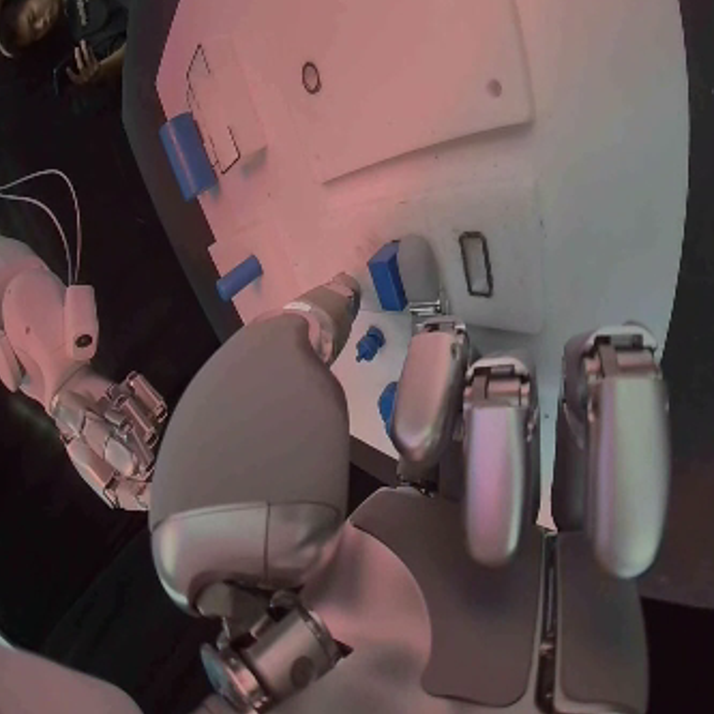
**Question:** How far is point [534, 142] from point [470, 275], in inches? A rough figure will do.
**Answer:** around 2 in

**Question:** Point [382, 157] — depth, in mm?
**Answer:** around 113 mm

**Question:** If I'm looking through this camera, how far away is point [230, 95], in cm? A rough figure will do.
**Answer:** around 14 cm

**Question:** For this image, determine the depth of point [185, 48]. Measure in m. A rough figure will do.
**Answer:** around 0.16 m

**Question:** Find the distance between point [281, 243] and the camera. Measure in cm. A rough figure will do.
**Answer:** around 20 cm

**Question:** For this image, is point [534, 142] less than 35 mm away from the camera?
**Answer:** no

